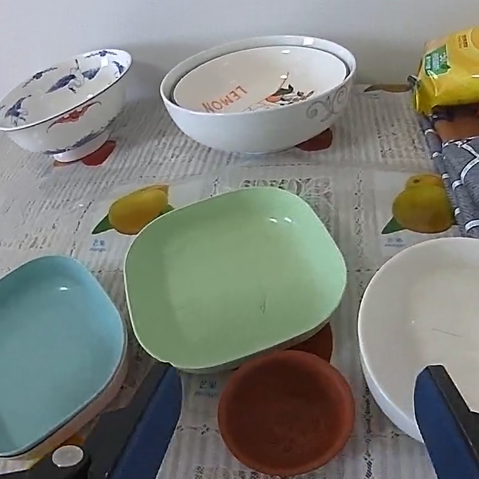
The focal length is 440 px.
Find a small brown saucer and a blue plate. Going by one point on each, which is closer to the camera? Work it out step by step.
Small brown saucer: pixel (285, 410), depth ~ 23.4 cm
Blue plate: pixel (29, 350), depth ~ 27.2 cm
Compare the depths: 23.4 < 27.2
Closer: small brown saucer
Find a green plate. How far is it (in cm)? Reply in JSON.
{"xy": [231, 275], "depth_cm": 31.7}
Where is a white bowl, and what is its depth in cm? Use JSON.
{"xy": [465, 323], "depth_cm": 24.4}
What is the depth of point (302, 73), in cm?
46.3
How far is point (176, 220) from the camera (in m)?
0.327
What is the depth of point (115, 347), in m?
0.263
